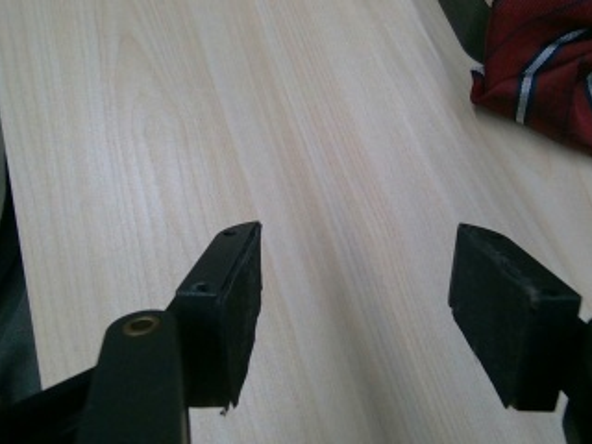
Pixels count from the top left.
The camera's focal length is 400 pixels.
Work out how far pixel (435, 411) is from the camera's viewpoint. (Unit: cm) 15.5 cm
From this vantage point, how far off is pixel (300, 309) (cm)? 17.0 cm
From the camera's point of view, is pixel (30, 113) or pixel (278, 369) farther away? pixel (30, 113)
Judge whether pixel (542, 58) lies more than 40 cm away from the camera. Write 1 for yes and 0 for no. 0
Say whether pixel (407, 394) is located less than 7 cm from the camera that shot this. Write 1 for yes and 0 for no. 0
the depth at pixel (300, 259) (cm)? 17.5 cm
